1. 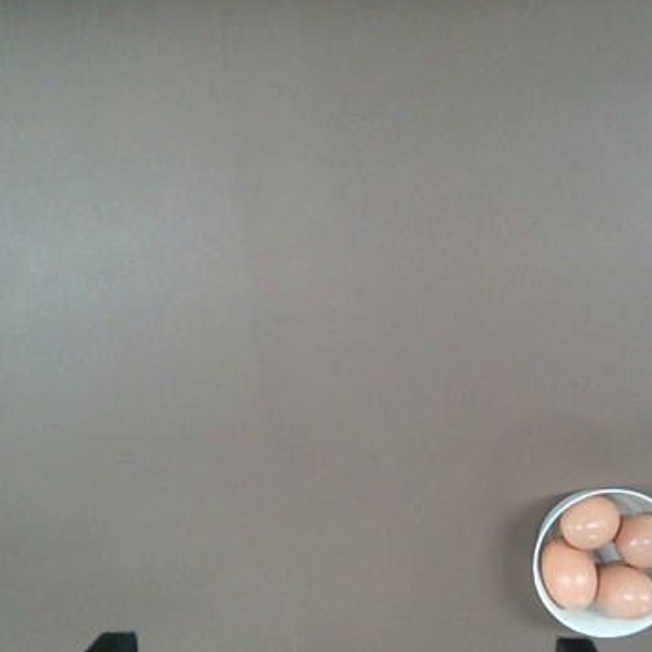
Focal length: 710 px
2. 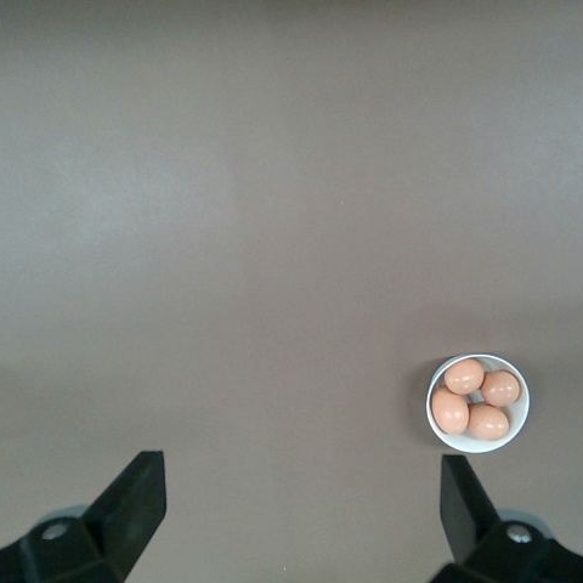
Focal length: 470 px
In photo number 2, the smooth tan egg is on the right.
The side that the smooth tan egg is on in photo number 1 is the right.
